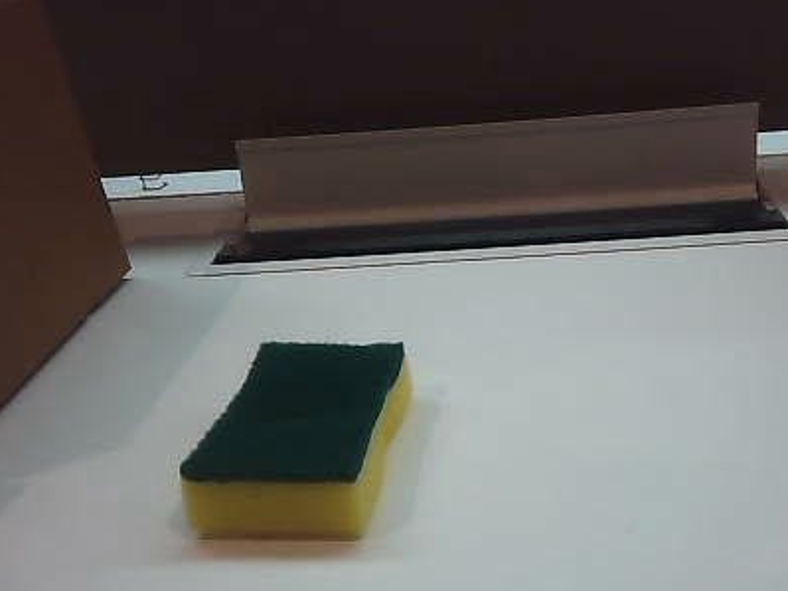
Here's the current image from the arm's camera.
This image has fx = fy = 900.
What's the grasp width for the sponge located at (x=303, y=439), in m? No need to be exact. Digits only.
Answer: 0.08
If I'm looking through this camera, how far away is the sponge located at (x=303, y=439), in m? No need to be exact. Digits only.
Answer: 0.36
